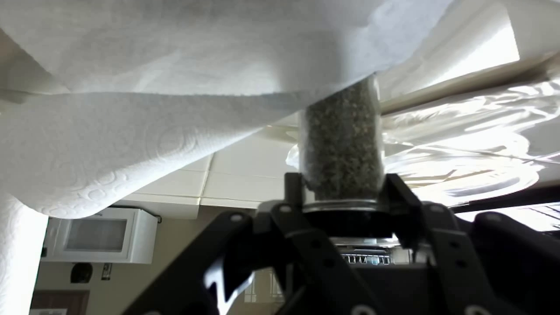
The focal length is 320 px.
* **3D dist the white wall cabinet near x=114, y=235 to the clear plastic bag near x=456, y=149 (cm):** 188.0
